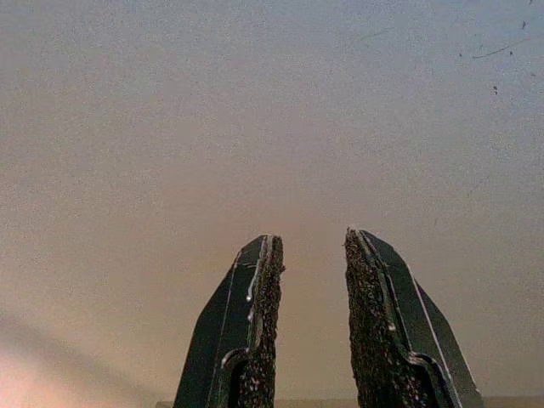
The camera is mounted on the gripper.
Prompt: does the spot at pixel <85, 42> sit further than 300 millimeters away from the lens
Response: no

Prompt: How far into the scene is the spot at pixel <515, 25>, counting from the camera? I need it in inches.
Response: 5.8 inches

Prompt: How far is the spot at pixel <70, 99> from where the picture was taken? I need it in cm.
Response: 20.2 centimeters

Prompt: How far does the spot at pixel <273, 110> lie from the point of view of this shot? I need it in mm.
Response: 193 millimeters

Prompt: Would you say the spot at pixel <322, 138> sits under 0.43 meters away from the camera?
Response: yes

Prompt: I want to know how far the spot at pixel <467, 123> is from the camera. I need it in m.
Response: 0.186 meters

